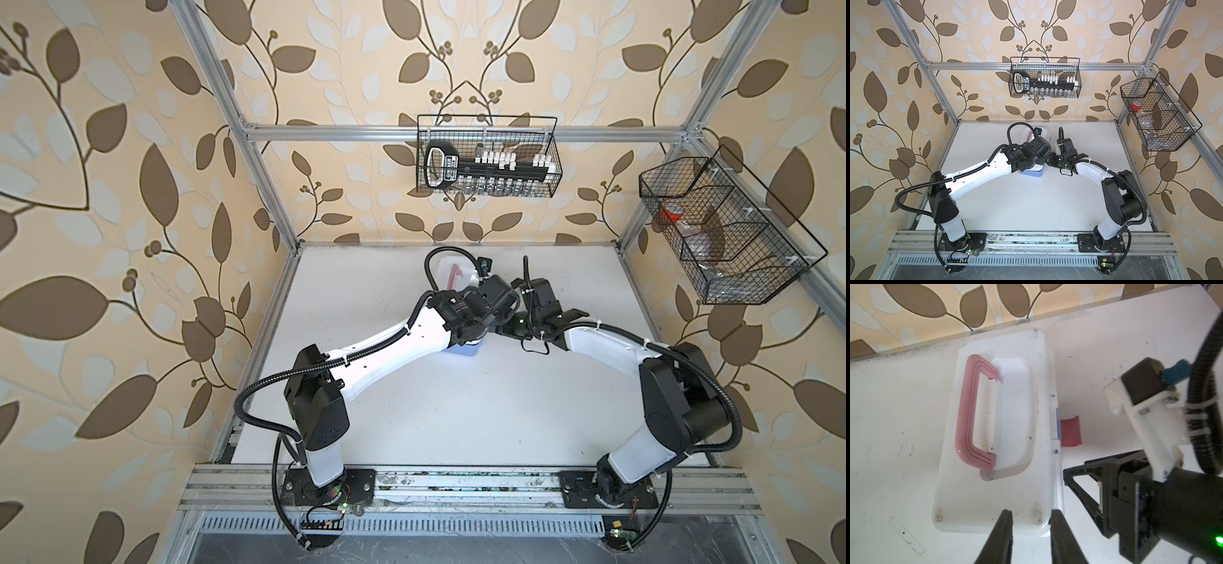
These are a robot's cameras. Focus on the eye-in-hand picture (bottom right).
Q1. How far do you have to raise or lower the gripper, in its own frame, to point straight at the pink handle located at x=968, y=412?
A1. 3 cm up

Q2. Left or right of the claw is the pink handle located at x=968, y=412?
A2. left

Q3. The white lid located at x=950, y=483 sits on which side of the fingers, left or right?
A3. left

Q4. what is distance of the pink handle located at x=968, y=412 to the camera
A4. 16 cm

